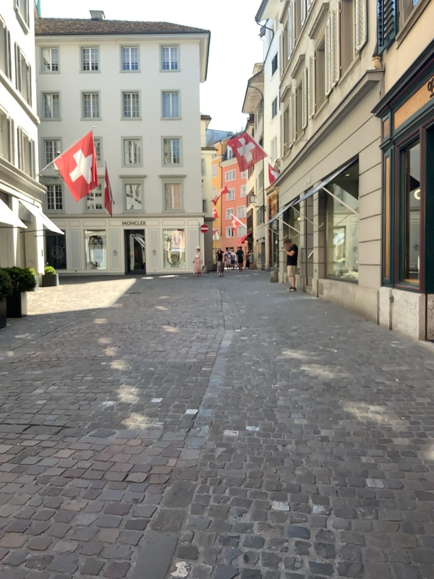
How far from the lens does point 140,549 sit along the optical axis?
2.06m

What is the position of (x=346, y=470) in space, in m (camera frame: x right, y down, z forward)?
(0.72, 1.03, 2.75)

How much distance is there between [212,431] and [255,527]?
114cm

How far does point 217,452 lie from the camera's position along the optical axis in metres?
3.00

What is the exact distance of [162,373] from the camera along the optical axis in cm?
487

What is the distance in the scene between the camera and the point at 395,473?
272cm

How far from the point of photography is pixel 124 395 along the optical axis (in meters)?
4.14

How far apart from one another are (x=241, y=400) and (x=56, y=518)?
78.1 inches

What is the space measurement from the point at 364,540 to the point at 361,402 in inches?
74.6

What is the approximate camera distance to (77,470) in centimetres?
278

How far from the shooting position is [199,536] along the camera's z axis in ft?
7.06

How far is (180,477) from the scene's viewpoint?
2678 mm

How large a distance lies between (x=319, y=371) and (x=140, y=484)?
2.71 meters

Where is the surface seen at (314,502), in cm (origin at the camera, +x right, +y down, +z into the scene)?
(48, 107, 242)

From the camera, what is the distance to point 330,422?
3.50 meters

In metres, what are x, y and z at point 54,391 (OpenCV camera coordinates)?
(-1.45, 0.92, 4.31)
